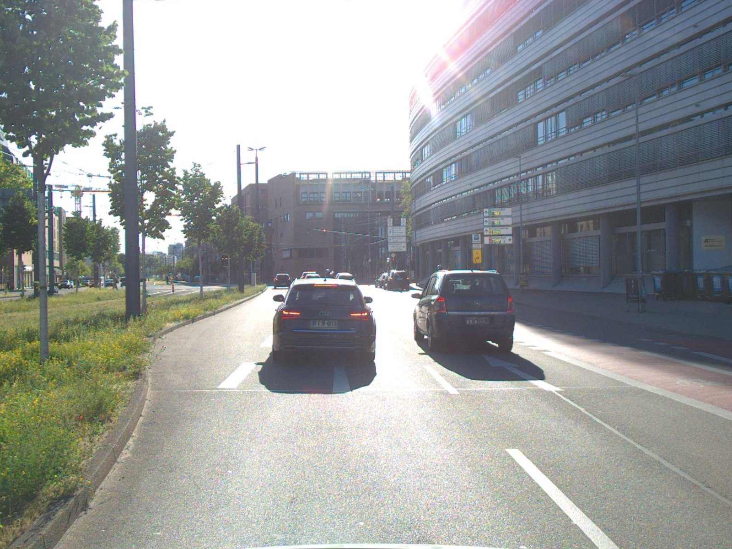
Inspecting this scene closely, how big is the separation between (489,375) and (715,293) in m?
23.5

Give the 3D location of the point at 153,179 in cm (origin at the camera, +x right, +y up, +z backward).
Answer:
(-638, 272, -2204)

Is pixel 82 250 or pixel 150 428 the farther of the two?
pixel 82 250

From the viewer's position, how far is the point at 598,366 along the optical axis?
42.2ft

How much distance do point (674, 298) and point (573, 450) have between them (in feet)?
96.5

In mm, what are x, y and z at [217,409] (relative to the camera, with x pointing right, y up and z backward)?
(-1678, -1459, -8335)

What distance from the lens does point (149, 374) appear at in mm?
10695

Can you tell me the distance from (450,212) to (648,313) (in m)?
39.9

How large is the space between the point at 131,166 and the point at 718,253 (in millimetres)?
27303

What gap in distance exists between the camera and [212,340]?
17.4 metres

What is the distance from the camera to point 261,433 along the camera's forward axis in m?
7.21

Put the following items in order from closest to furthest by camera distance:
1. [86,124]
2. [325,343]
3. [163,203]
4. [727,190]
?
[86,124] < [325,343] < [163,203] < [727,190]

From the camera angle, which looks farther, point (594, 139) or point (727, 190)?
point (594, 139)

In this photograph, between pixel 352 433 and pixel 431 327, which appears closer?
pixel 352 433

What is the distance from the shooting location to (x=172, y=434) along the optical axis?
23.2ft

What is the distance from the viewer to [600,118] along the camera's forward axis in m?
40.5

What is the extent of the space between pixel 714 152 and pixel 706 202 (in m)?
3.84

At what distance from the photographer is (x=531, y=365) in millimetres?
12888

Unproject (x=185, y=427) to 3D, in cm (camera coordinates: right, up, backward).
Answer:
(-185, -150, -754)

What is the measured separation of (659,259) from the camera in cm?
3745

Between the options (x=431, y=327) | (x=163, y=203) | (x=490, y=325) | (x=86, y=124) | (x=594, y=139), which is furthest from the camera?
(x=594, y=139)

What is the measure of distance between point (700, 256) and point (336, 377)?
1127 inches

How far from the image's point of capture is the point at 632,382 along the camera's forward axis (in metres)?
11.0
